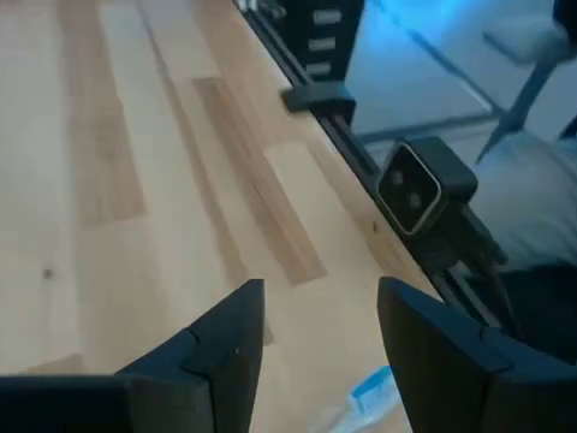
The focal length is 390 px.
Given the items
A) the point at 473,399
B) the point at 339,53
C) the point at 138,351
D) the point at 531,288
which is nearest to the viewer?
the point at 473,399

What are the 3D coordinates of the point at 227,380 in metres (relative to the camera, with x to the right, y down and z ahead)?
(-0.010, 0.027, 0.064)

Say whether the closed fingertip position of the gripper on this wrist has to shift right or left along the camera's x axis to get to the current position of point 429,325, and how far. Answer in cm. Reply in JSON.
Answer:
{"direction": "right", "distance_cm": 1.7}

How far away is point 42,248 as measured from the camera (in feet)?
0.70

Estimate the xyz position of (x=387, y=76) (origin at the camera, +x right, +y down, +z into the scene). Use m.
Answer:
(0.511, -0.721, 2.006)

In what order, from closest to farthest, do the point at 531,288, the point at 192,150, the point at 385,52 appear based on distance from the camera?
the point at 192,150 < the point at 531,288 < the point at 385,52

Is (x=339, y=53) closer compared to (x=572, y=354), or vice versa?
(x=572, y=354)

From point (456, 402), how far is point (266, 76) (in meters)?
0.32

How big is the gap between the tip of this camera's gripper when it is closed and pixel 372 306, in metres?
0.11

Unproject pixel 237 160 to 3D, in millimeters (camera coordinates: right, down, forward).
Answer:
(-36, -39, 273)

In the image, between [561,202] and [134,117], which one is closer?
[134,117]

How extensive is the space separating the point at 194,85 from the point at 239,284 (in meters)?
0.19

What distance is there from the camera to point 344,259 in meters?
0.23

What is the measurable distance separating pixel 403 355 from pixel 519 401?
0.04 meters

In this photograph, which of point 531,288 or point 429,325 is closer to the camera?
point 429,325

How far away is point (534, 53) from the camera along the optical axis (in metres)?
0.62

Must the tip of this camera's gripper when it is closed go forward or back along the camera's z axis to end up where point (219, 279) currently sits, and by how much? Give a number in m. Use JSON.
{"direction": "forward", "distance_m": 0.103}

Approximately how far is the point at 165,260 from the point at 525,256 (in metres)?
0.57

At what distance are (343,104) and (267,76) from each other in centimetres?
7.6

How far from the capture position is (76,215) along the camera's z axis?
9.04 inches

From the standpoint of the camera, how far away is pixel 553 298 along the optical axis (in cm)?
55.8

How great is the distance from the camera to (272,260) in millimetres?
224

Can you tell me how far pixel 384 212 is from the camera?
25.3 centimetres

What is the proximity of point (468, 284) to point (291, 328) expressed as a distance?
0.354 ft

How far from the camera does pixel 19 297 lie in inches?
7.65

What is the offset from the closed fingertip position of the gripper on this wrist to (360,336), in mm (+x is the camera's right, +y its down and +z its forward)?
(26, 41, 91)

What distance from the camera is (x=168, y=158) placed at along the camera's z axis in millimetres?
268
